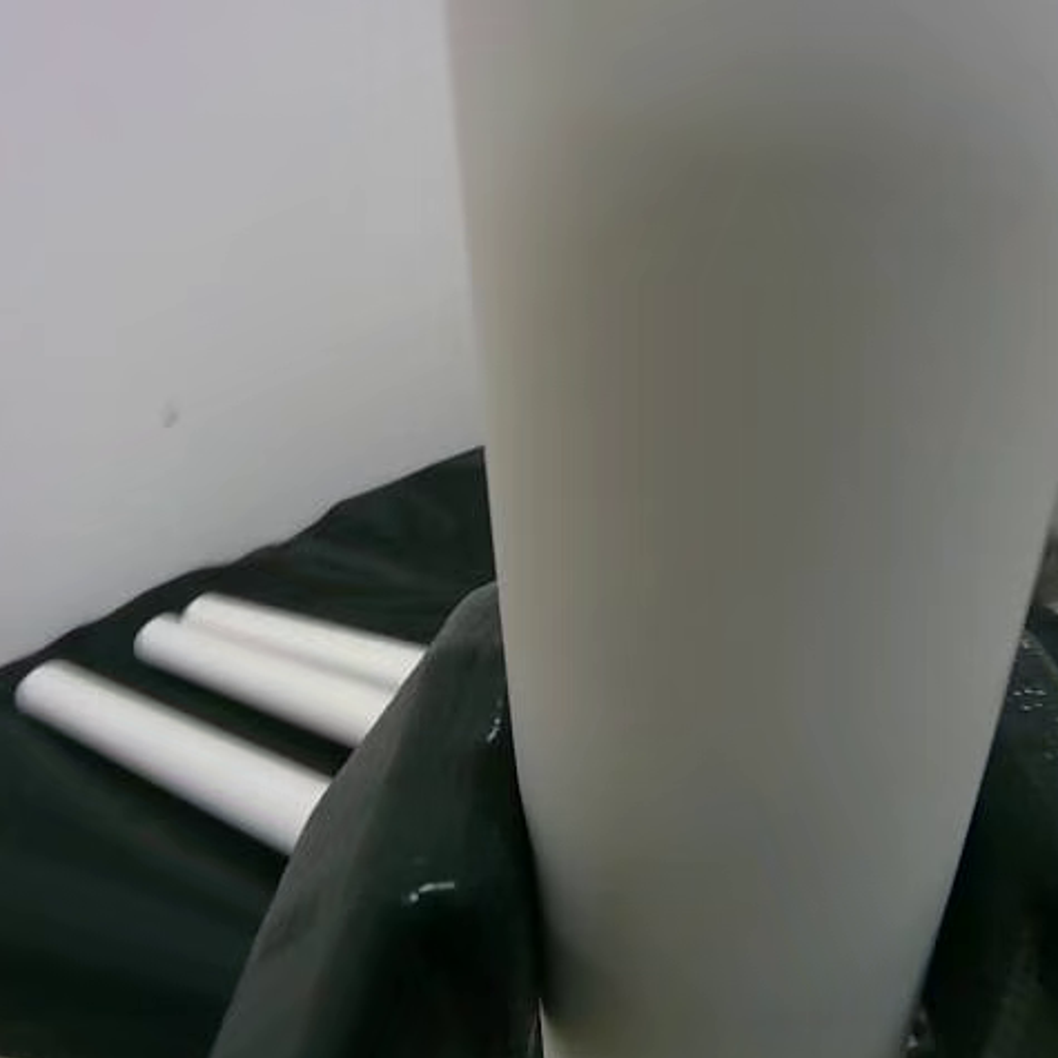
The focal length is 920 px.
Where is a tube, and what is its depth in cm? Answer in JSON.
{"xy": [266, 796], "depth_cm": 37.1}
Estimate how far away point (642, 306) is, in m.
0.052
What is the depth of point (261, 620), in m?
0.490
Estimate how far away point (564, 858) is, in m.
0.061
